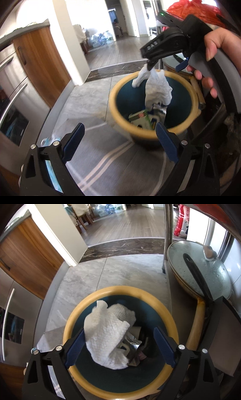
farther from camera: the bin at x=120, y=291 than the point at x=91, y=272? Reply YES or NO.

NO

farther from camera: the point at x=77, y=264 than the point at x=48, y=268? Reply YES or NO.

YES

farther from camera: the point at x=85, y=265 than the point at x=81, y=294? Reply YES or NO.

YES

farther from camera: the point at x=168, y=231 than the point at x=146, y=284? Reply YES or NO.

NO

